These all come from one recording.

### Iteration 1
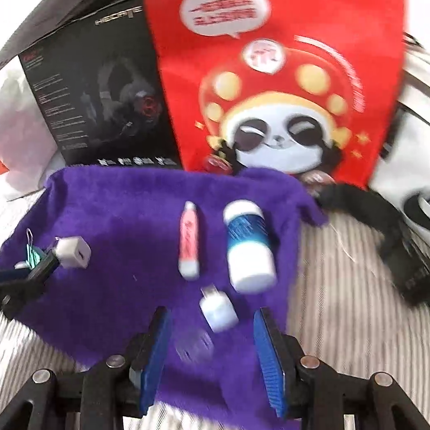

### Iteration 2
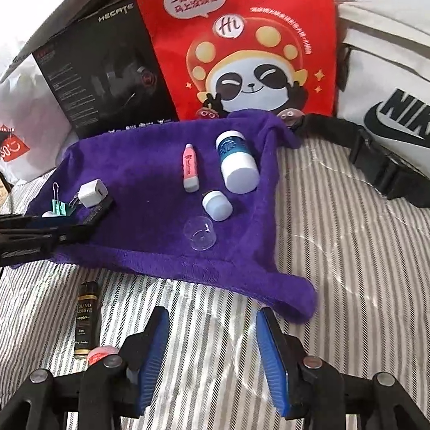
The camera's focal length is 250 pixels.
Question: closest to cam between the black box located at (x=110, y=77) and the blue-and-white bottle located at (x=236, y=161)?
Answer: The blue-and-white bottle

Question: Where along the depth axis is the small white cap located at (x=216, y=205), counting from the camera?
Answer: 23.2 cm

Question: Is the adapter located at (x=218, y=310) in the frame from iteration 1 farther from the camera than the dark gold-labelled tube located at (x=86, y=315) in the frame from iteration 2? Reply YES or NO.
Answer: NO

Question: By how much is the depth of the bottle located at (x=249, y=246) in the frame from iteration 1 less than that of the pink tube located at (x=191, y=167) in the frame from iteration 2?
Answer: 8.5 cm

